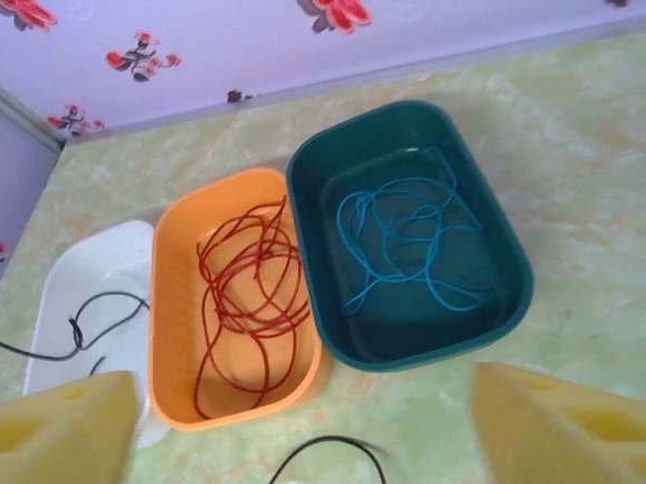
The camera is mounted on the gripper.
the teal bin located at column 503, row 253 forward offset from the gripper tips along the gripper's pointing direction: 226 millimetres
side offset from the fingertips to the teal bin located at column 503, row 253: right 161 millimetres
